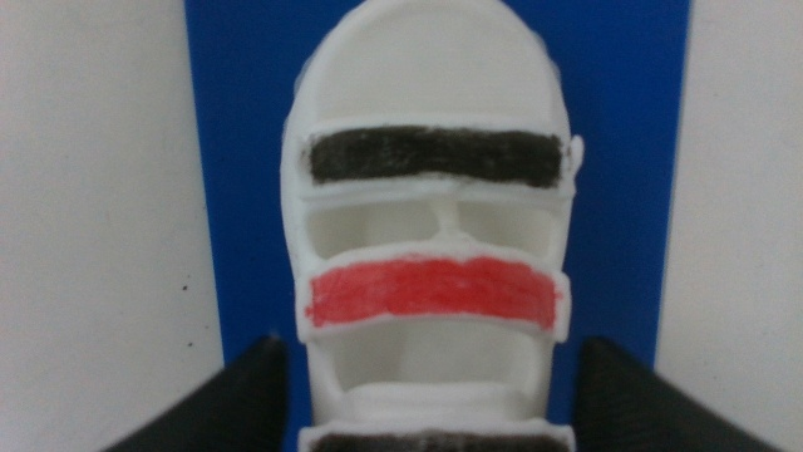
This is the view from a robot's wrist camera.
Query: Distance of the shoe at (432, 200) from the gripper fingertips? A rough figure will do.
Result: about 0.05m
